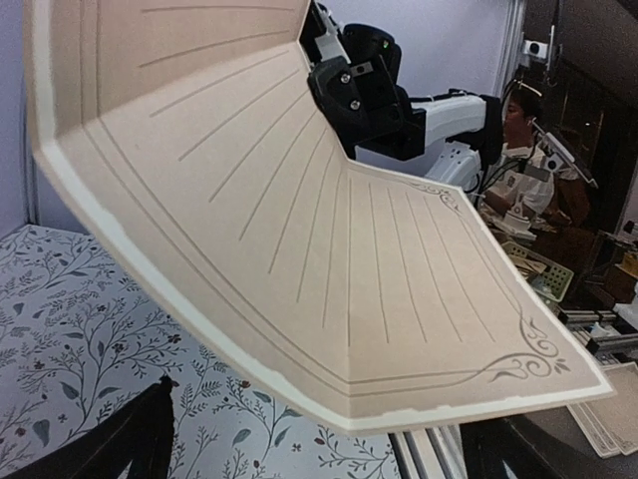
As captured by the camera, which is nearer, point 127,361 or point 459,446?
point 459,446

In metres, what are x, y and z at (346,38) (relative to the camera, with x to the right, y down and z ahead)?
(0.031, -0.198, 0.305)

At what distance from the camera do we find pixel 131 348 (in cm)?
35.9

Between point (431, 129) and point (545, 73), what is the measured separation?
422 millimetres

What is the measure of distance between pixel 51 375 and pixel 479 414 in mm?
412

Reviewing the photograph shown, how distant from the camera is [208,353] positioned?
1.285 feet

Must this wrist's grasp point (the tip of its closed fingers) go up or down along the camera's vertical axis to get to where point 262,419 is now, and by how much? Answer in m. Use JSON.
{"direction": "down", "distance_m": 0.140}

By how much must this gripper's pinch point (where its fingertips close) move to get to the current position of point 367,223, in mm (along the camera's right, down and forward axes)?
(23, -57, 63)

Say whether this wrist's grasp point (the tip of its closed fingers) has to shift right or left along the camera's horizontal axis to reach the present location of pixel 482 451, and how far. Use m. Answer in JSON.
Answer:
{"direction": "right", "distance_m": 0.048}

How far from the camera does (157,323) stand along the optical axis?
1.371 feet

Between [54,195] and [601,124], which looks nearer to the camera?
[54,195]

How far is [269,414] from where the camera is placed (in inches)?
12.75

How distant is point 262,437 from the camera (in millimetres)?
293

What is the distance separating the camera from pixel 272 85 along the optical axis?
12.8 centimetres

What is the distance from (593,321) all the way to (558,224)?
348.6cm

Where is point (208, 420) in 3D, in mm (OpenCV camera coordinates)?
(-109, 188, 298)

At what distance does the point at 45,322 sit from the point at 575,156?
36.54 inches

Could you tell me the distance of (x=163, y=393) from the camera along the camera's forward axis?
3.49 inches

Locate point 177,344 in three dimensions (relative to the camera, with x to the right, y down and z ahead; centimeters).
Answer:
(-17.5, 13.9, 39.1)

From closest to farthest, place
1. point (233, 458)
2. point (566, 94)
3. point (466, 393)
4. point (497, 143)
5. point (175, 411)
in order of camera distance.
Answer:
point (466, 393) → point (233, 458) → point (175, 411) → point (497, 143) → point (566, 94)

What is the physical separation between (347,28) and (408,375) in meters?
0.332

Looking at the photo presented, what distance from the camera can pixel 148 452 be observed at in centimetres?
7.7

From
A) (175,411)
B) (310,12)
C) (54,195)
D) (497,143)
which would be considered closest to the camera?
(310,12)

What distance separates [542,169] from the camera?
2.369ft

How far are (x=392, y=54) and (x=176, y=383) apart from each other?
0.420 meters

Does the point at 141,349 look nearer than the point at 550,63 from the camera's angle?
Yes

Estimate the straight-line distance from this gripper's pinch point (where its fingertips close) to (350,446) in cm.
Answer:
26.6
